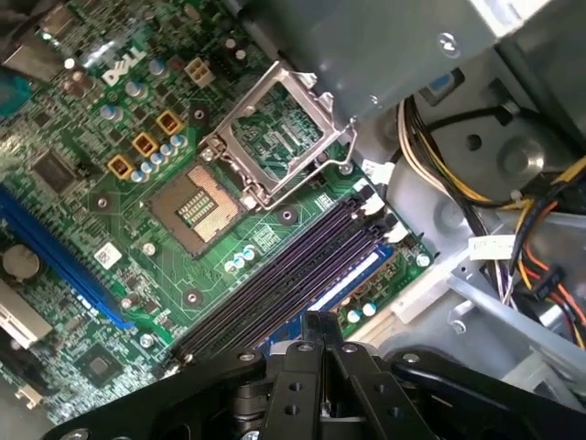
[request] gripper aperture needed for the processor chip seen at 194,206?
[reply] 4.0cm
